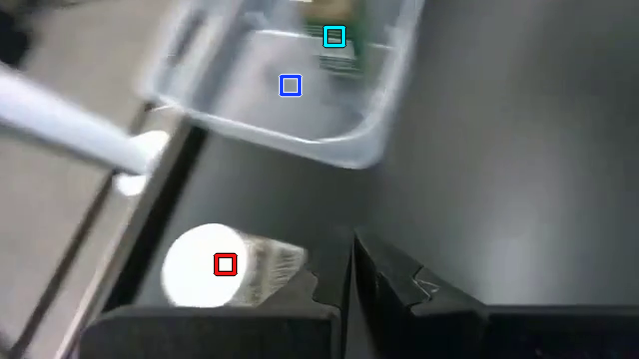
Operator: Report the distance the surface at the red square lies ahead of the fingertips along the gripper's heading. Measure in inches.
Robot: ~1.7 in
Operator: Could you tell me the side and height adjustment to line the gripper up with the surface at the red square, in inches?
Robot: Left 2.4 in and down 1.6 in
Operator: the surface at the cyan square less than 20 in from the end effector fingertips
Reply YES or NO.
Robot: YES
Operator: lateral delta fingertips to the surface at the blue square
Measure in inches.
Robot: Left 1.7 in
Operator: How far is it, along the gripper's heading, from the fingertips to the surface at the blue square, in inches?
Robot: ~9.1 in
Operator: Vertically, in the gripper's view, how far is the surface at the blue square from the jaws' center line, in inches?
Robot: Up 1.5 in
